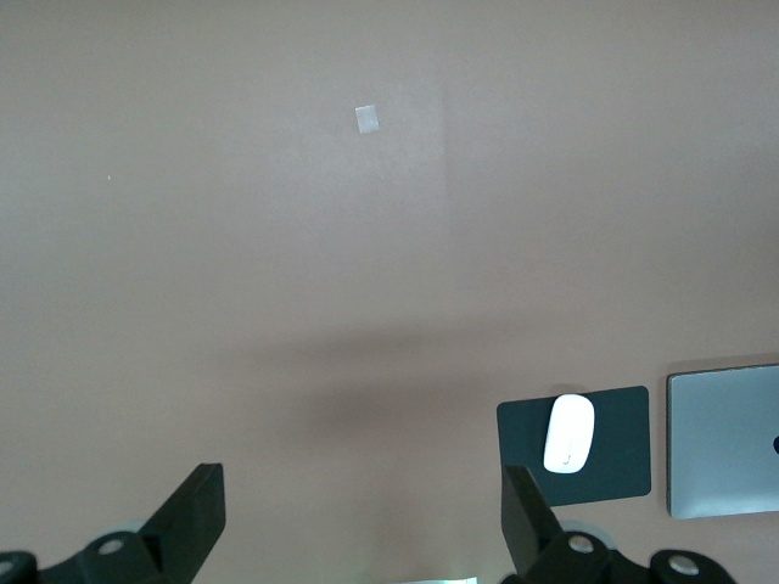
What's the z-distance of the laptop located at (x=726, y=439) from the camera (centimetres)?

64.1

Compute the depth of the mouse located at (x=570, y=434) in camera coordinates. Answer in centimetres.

62.5

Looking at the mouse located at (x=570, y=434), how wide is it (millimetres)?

60

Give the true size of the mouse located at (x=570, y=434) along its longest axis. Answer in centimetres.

11.2

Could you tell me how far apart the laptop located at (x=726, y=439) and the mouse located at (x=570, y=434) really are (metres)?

0.221

